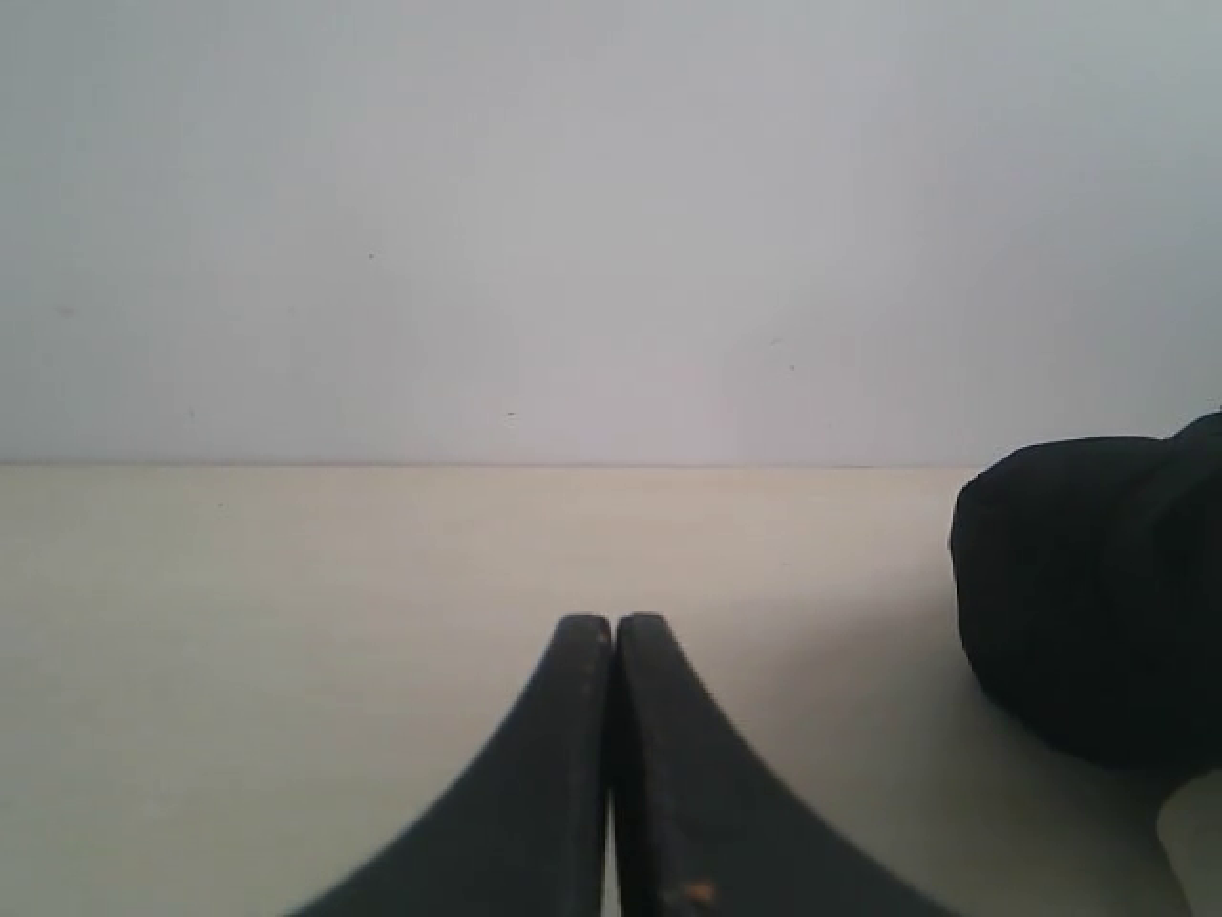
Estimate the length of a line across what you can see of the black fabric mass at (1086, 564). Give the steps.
True size ≈ 14.0 cm
Endpoints: (1086, 440), (1086, 757)
Size in the image = 757 − 440 = 317 px
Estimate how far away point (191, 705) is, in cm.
47.5
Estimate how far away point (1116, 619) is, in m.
0.36
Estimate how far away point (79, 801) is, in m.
0.42
